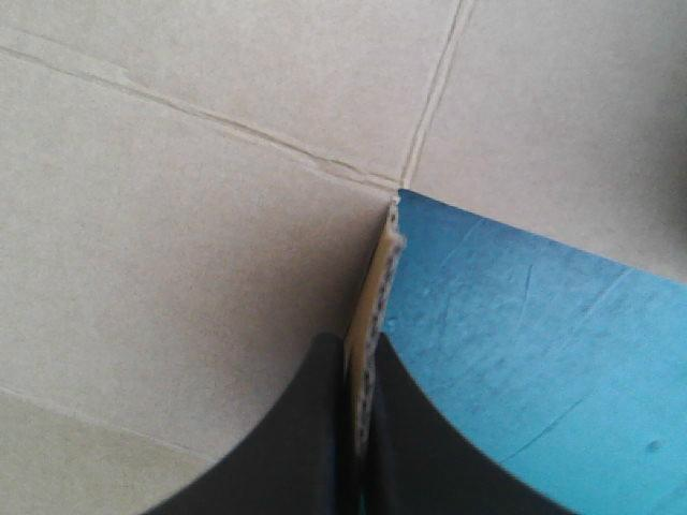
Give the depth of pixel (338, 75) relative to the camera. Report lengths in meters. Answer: The depth is 0.166 m.
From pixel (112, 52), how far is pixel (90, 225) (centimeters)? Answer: Around 5.7 cm.
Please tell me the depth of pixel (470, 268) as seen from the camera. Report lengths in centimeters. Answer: Maybe 17.9 cm.
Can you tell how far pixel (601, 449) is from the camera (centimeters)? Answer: Maybe 19.2 cm.
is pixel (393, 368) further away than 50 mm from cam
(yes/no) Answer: Yes
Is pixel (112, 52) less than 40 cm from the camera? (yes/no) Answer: Yes
